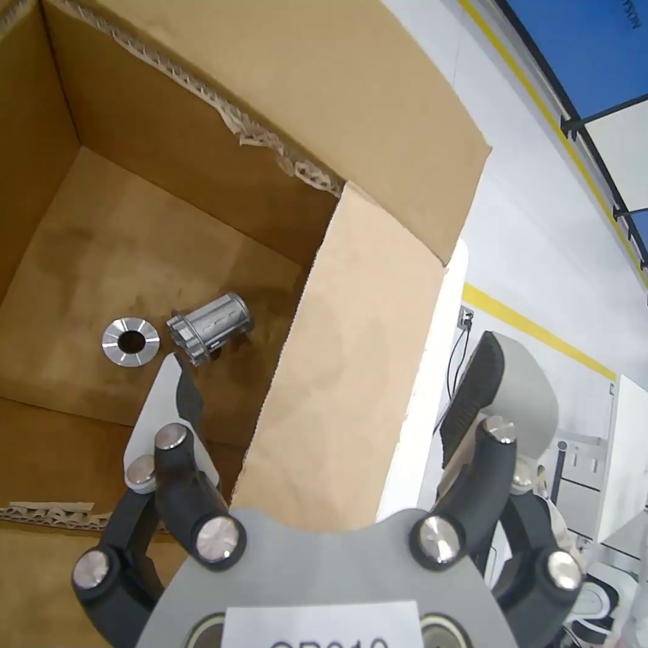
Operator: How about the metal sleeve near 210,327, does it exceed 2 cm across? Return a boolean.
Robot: True
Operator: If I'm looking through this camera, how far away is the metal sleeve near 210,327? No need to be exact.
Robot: 27 cm
